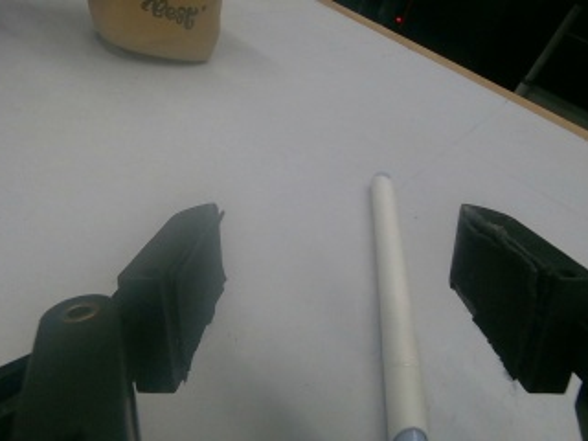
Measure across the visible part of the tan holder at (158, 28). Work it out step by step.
Actual size ≈ 7.6 cm
Edge pixels: (96, 31), (219, 31)
Apparent size = 219 - 96 = 123 px
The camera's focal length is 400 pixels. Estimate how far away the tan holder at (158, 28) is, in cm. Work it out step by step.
Depth = focal length * actual size / apparent size = 400 * 7.6 / 123 = 24.7 cm
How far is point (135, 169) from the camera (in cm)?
19.2
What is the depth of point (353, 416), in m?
0.13
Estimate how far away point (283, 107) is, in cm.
27.3
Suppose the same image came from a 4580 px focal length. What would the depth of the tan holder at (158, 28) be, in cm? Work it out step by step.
Depth = focal length * actual size / apparent size = 4580 * 7.6 / 123 = 283.0 cm
